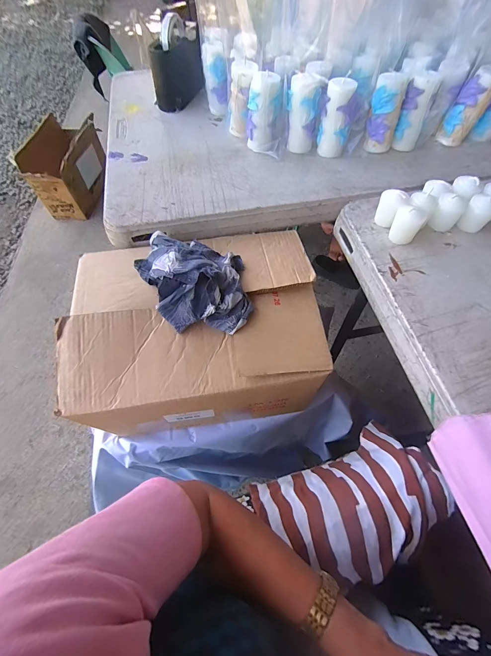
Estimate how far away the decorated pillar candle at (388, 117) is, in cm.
53.6
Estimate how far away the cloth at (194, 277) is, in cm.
42.3
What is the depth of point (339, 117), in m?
0.512
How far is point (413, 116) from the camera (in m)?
0.520
